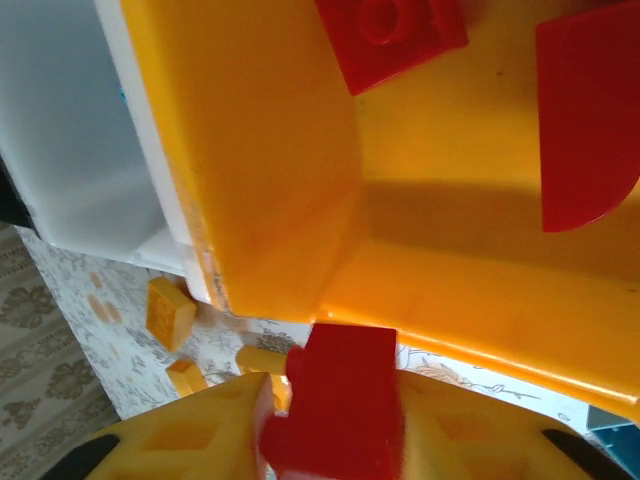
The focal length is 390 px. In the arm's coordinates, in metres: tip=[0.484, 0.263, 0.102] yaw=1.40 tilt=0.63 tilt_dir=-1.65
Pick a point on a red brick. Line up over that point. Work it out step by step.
Red brick: pixel (344, 385)
Spot straight below the gripper: (418, 284)
Offset right in the picture ≈ 0.006 m, ignoring height (the point only appears left of the landing spot because of the viewpoint)
Offset up in the picture ≈ 0.008 m, ignoring height (the point only appears below the landing spot because of the viewpoint)
Picture right, in the arm's axes = (cos(yaw), sin(yaw)) = (cos(1.40), sin(1.40)) = (0.170, 0.985)
Picture up, in the arm's axes = (-sin(yaw), cos(yaw)) = (-0.985, 0.170)
Move = offset right × picture right + offset up × picture up = 0.006 × (0.170, 0.985) + 0.008 × (-0.985, 0.170) = (-0.007, 0.007) m
Target = tip + move = (0.484, 0.263) + (-0.007, 0.007) = (0.477, 0.270) m
Length of the move = √((-0.007)² + 0.007²) = 0.010 m
Lined up before moving (within 0.02 m)? 0.010 < 0.02, so yes
